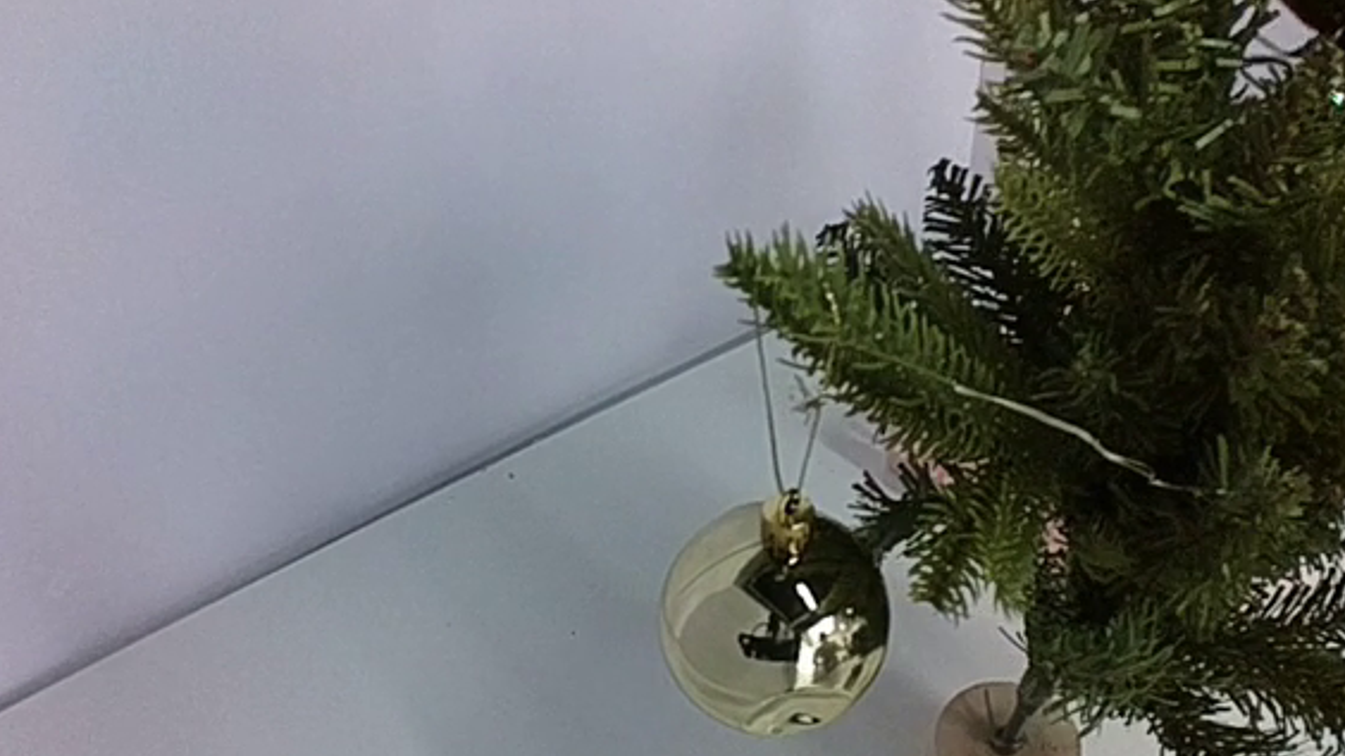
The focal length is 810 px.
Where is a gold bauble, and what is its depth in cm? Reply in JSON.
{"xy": [773, 604], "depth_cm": 18.1}
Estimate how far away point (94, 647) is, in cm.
45.7
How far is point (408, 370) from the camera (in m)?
0.547
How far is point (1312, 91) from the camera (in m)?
0.138
